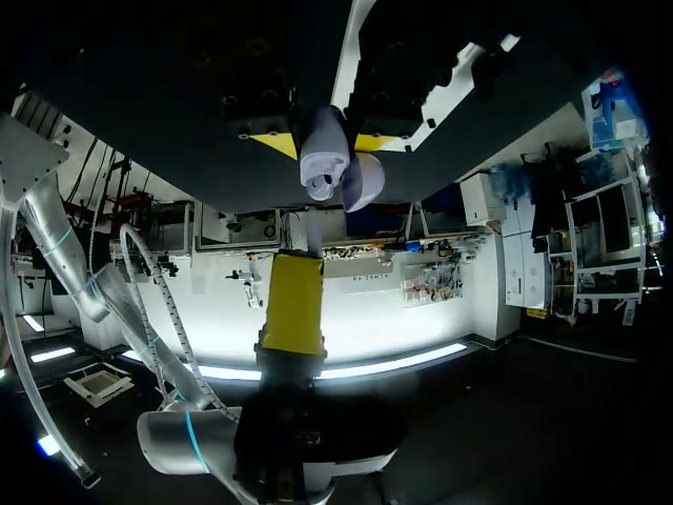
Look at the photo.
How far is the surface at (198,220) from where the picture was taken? Maybe 2.42 m.
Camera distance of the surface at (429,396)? Depth: 2.48 m.
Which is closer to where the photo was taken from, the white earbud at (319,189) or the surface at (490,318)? The white earbud at (319,189) is in front.
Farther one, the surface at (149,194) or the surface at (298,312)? The surface at (149,194) is deeper.
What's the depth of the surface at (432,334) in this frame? Looks like 3.12 m.
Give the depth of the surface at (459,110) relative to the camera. 0.23 m.
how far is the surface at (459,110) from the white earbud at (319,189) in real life Close to 0.27 m.
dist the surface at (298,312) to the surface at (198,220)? It's about 2.79 m.
